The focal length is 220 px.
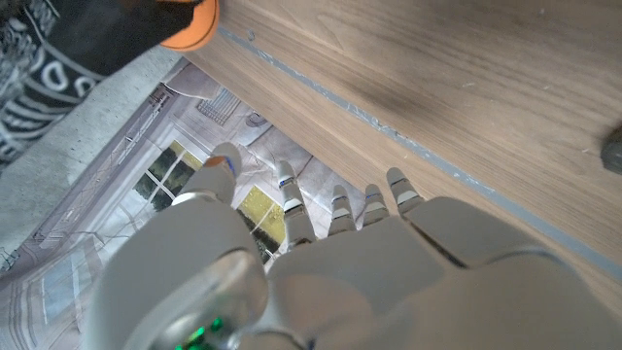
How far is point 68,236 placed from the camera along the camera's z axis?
0.68 meters

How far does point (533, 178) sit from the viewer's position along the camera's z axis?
189 mm

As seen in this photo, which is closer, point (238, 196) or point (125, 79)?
point (238, 196)

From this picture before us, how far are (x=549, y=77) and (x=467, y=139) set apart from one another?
77mm

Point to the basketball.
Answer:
[190,30]

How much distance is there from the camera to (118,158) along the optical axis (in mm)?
723

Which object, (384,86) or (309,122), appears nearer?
(384,86)

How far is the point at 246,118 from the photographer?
27.08 inches

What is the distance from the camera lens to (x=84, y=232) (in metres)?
0.67

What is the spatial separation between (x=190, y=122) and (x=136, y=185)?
249 mm

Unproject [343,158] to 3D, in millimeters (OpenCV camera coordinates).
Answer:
(78, -42, 454)

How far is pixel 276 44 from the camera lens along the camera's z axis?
308 mm

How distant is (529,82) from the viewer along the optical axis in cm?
14.1

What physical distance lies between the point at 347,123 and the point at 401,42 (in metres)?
0.16

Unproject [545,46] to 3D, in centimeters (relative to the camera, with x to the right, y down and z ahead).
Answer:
(13.7, -7.1, 12.4)

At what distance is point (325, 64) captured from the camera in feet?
0.88

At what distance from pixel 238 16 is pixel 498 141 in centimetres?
35.6

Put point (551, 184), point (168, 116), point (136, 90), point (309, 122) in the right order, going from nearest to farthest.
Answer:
point (551, 184) < point (309, 122) < point (168, 116) < point (136, 90)
